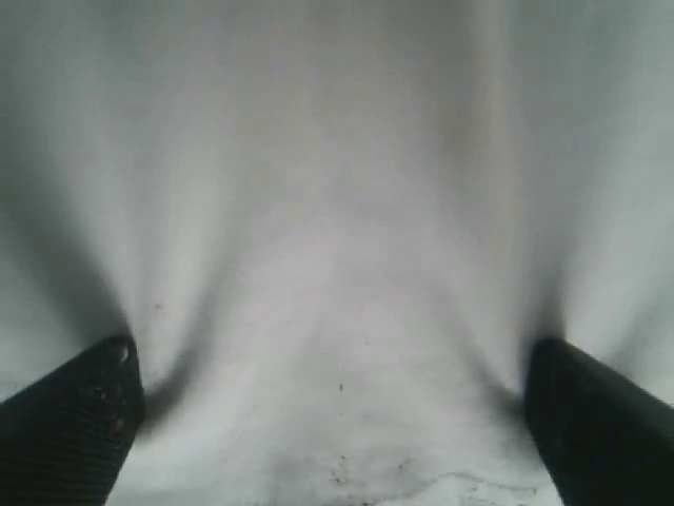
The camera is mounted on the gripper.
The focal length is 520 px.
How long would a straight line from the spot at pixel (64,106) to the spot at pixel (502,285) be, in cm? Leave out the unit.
9.5
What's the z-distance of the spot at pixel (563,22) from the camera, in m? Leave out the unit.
0.094
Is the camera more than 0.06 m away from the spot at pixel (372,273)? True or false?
true
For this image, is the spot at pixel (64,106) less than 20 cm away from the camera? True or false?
true
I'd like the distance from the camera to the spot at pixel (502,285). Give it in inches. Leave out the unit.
4.4
